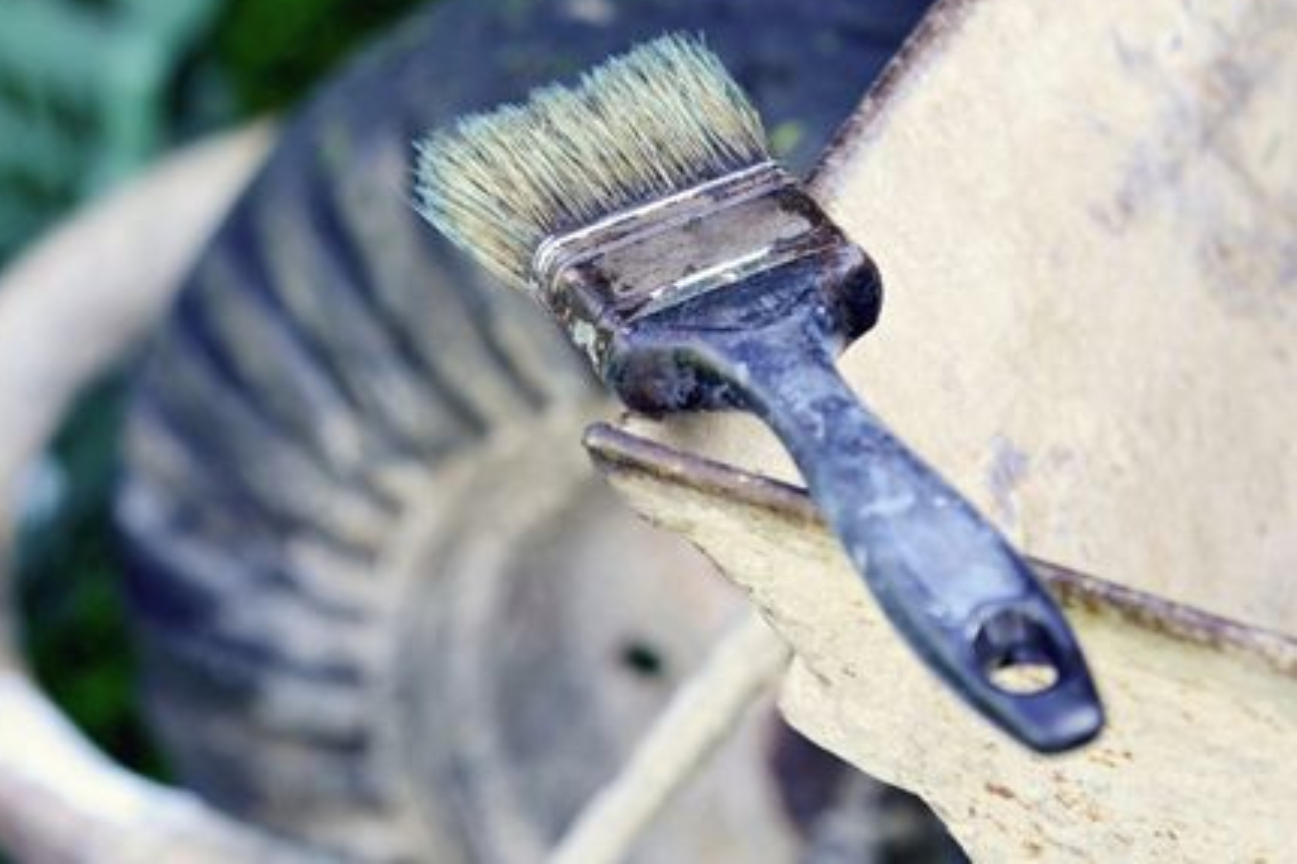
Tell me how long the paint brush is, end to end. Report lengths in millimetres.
181

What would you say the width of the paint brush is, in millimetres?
57

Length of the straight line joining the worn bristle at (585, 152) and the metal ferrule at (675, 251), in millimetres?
51

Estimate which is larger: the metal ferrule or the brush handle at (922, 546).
brush handle

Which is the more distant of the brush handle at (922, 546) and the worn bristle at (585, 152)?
worn bristle

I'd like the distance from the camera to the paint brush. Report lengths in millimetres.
850

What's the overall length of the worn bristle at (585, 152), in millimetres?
79

